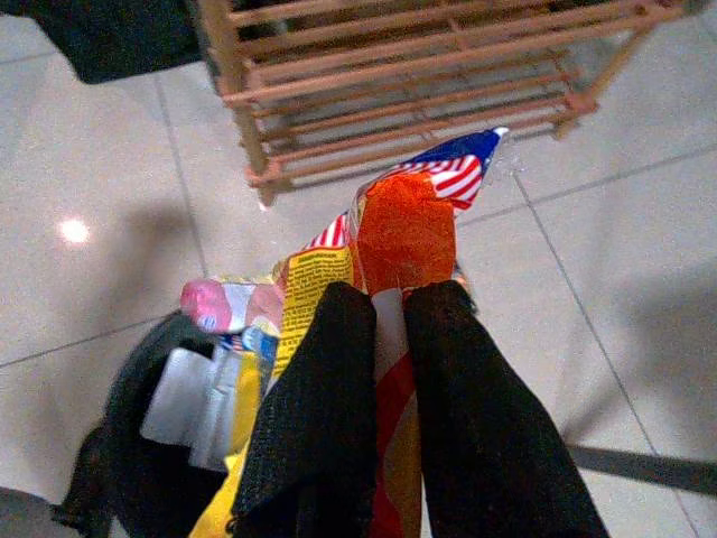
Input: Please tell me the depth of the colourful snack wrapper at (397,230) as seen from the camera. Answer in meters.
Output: 0.113 meters.
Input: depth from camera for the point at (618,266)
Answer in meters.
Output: 0.746 meters.
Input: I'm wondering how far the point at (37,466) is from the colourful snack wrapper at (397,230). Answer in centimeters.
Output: 72.3 centimeters.
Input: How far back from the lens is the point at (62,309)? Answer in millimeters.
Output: 682 millimeters.
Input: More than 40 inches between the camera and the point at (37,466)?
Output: No.
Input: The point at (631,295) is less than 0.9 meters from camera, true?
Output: Yes.
